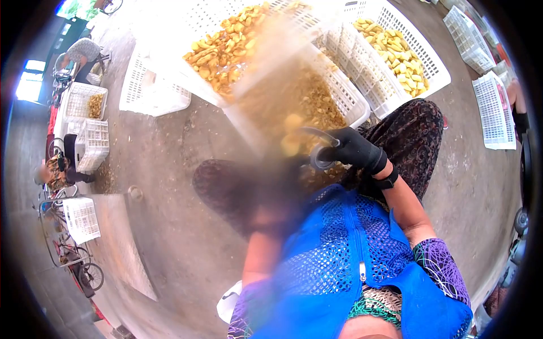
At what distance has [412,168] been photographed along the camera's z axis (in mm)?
286

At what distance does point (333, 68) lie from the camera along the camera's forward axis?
0.43 m

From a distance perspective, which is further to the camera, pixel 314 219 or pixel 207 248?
pixel 207 248

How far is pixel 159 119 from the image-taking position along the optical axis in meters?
0.89

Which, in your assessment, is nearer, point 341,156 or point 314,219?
point 341,156

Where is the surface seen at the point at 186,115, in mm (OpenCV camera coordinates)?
(-463, -324, 858)

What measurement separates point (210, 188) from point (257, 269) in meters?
0.21

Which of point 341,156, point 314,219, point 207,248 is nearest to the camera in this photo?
point 341,156

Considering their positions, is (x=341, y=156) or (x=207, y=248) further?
(x=207, y=248)

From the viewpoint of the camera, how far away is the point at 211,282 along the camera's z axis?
35.22 inches

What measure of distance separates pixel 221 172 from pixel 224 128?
471 mm

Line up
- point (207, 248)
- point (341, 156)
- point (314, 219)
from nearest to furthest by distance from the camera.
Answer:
point (341, 156) < point (314, 219) < point (207, 248)

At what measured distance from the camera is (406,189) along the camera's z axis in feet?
0.85

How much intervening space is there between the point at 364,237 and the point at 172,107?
1.01 metres

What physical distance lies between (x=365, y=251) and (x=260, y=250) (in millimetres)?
213

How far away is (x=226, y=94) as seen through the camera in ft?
1.54

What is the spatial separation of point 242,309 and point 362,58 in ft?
2.69

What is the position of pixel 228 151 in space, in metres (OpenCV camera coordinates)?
(-0.191, -0.101, 0.815)

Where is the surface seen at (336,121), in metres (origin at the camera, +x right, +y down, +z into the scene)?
(0.262, -0.198, 0.615)

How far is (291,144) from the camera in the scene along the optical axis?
11.73 inches

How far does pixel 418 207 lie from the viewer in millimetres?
245

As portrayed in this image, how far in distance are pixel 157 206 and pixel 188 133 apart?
517mm

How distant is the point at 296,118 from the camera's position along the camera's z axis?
0.931ft
